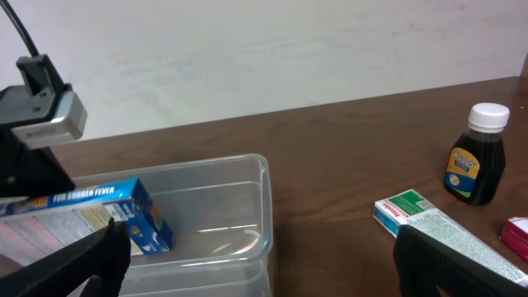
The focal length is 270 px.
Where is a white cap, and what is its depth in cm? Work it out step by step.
Pixel: (490, 114)
Edge pixels: (489, 103), (489, 132)
Span in the image = 132 − 103 = 29 px
Actual span ≈ 3.0 cm
Distance from the camera = focal length × actual span ÷ span in the image = 270 × 3.0 ÷ 29 = 27.9 cm
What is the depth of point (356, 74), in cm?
55.1
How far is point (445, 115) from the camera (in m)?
0.478
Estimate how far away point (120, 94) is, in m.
0.569
